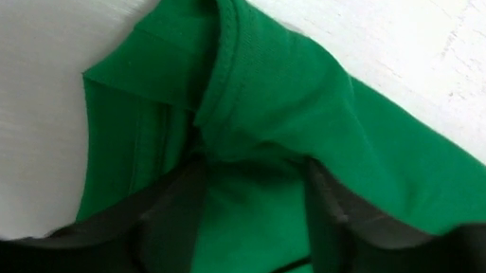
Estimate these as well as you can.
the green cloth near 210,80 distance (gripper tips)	48 mm
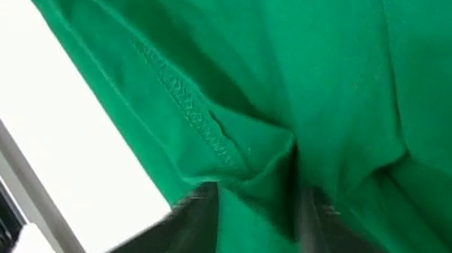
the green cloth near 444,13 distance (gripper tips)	73 mm
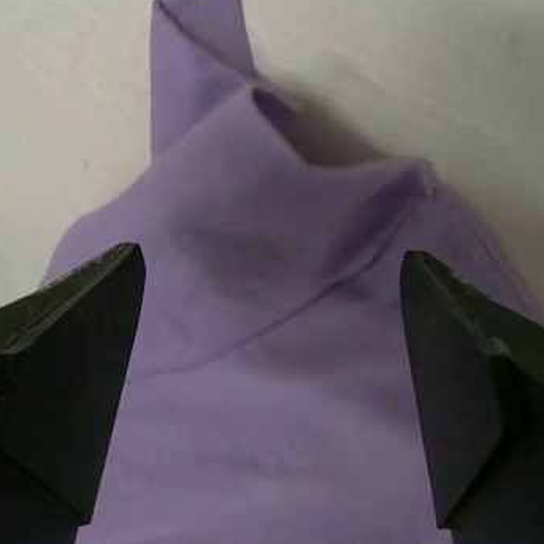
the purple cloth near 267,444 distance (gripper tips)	128 mm
